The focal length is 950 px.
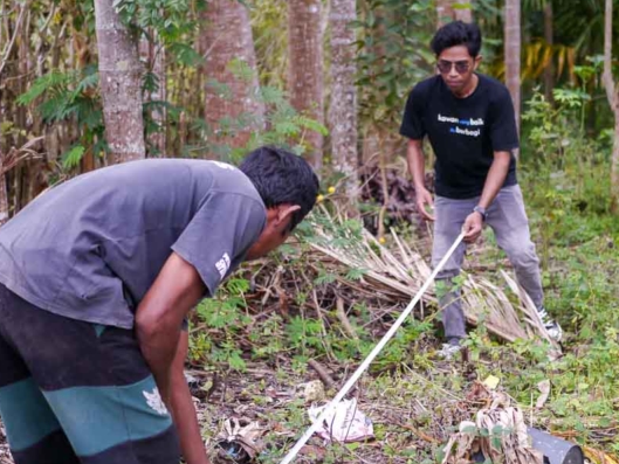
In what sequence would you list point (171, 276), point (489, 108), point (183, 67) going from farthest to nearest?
1. point (183, 67)
2. point (489, 108)
3. point (171, 276)

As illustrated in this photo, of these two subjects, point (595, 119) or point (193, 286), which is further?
point (595, 119)

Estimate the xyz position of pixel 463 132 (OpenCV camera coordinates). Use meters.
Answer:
(0.90, -0.58, 5.57)

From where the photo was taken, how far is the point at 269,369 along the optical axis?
17.5ft

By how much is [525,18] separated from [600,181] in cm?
508

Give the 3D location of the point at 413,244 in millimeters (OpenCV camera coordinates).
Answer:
(808, 100, 7386)

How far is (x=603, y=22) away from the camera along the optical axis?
1274 cm

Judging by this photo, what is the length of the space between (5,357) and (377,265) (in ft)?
12.3

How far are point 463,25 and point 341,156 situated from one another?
10.2ft

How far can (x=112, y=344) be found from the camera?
260cm

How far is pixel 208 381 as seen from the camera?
491cm

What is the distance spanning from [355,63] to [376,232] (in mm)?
1847

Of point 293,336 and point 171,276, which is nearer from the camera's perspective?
point 171,276

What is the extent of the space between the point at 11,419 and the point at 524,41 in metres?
11.5

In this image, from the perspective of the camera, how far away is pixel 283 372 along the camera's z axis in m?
5.19

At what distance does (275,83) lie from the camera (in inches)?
448

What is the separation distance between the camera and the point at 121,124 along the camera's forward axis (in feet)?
17.6

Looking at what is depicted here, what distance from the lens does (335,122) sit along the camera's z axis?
8318mm

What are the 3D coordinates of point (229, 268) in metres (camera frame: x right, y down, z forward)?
(-0.22, 0.10, 2.64)

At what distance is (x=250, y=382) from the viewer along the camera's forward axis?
5.11m

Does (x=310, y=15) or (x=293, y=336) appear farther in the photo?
(x=310, y=15)

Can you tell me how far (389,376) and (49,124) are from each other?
2.75 metres

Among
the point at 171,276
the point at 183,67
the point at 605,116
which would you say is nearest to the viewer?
the point at 171,276
